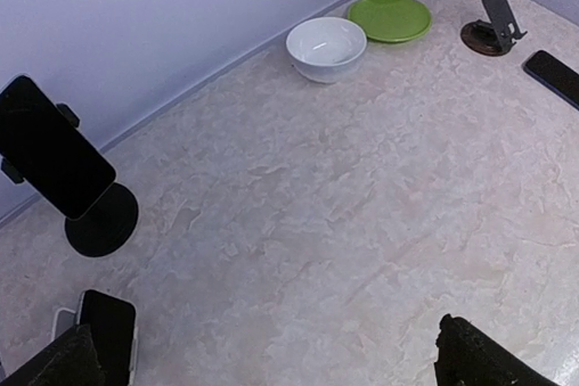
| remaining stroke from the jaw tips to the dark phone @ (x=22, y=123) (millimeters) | 240 |
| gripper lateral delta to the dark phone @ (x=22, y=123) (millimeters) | left by 220 |
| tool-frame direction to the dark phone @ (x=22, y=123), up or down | down |
